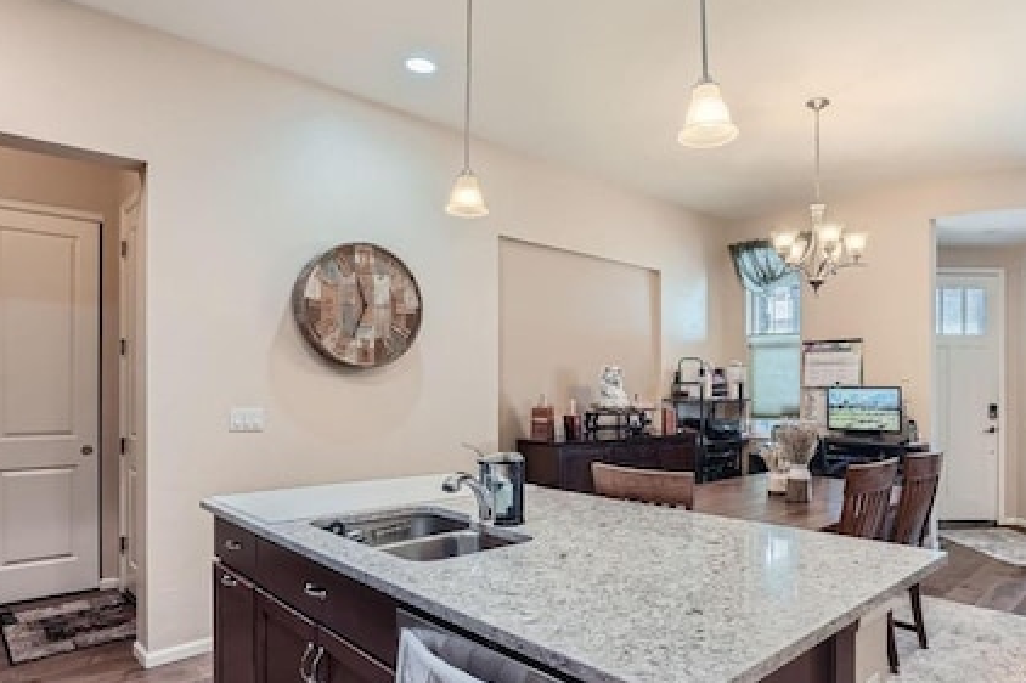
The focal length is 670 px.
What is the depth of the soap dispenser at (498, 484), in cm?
198.1
